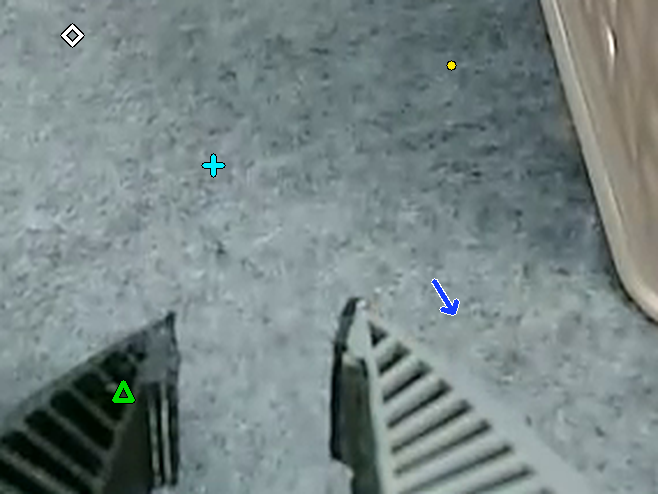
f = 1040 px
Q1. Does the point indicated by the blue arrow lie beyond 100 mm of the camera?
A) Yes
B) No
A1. A) Yes

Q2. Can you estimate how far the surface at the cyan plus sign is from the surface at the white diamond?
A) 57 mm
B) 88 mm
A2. A) 57 mm

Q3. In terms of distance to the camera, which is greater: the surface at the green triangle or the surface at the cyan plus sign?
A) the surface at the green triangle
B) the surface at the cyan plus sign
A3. B) the surface at the cyan plus sign

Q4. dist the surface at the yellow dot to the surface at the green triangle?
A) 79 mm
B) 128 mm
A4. B) 128 mm

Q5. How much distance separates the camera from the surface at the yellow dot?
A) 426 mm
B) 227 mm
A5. B) 227 mm

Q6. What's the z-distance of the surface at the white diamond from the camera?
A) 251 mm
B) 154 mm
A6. A) 251 mm

